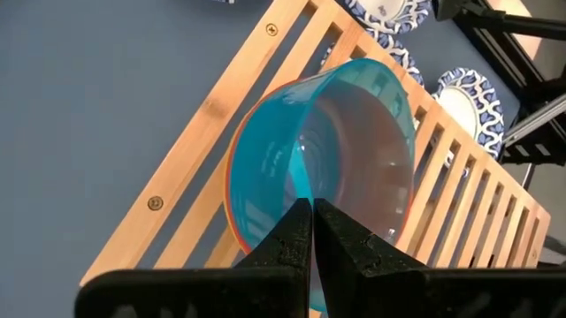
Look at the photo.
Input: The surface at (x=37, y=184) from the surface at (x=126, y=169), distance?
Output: Looks like 8.2 cm.
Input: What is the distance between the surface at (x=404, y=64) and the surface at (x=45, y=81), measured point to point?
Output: Approximately 47.1 cm.
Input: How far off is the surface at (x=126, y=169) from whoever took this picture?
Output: 32.3 cm or so.
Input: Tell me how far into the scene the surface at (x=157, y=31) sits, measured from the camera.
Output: About 34.3 cm from the camera.
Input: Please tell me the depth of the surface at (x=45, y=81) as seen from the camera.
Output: The depth is 29.5 cm.
